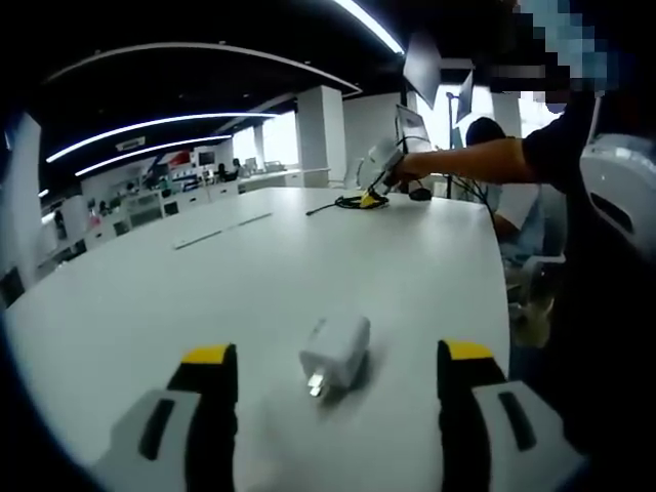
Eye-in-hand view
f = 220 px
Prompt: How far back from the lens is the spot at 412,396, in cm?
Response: 11.3

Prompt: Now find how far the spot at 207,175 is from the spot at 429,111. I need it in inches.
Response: 220.4

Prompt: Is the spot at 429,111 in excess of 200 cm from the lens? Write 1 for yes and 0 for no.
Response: 1

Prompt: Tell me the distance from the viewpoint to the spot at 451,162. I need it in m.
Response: 0.415

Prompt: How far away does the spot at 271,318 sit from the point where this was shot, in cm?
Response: 20.2

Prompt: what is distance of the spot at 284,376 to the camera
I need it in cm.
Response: 13.8

